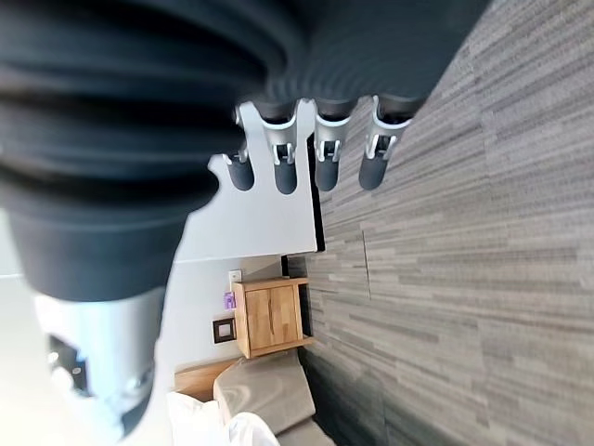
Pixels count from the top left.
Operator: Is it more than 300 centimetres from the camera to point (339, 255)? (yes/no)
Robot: No
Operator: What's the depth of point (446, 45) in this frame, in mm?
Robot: 115 millimetres
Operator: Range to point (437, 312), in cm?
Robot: 90.3 centimetres
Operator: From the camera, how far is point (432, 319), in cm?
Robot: 92.3 centimetres
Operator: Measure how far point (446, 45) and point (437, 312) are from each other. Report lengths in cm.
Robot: 94.1 centimetres
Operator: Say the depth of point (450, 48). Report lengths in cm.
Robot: 11.6 centimetres
